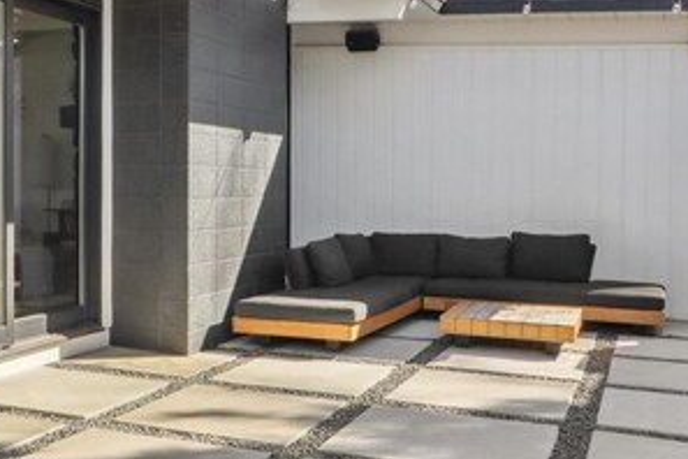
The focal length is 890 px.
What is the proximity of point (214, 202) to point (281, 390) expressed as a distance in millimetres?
1701

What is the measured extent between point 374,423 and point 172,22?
2945mm

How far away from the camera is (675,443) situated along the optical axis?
12.9ft

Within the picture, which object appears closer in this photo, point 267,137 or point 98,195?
point 98,195

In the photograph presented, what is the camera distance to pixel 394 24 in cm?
803

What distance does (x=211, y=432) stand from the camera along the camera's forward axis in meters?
3.86

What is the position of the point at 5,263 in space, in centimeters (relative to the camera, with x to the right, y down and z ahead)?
(-193, 19, 487)

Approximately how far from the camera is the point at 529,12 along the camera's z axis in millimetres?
7488

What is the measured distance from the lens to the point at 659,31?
7.64 meters

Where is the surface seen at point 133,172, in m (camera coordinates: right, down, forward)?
(-1.37, -0.37, 5.64)

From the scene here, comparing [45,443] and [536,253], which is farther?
[536,253]

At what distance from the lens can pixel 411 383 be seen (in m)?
4.96

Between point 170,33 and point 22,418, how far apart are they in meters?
2.73

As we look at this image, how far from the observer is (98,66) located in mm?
5604

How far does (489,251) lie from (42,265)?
3.87 meters

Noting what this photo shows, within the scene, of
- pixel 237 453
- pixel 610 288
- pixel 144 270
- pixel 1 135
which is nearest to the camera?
pixel 237 453

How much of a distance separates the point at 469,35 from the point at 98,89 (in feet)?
11.9

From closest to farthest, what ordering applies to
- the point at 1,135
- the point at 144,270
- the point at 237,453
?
the point at 237,453, the point at 1,135, the point at 144,270

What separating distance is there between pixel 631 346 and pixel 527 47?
2.82 meters

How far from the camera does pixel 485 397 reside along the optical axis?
15.4ft

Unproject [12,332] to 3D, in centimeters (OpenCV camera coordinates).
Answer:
(-190, 59, 490)

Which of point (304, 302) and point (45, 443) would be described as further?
point (304, 302)

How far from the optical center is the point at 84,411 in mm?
4099
